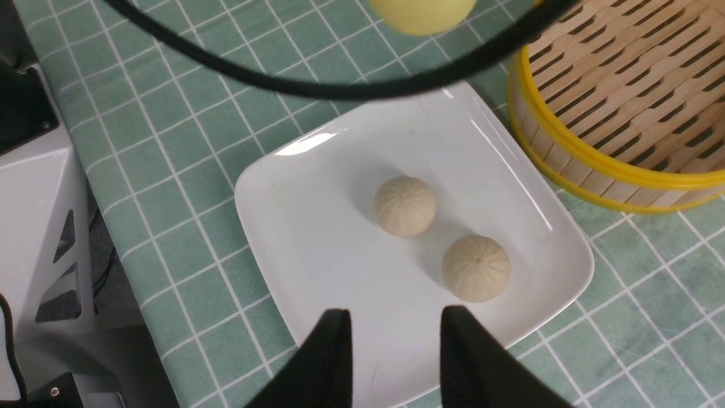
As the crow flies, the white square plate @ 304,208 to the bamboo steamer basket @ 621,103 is 292 millimeters.
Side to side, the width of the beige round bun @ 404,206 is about 51 millimeters.
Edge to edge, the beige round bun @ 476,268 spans 52 millimeters.
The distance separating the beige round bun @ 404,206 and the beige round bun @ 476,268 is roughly 76 millimeters.
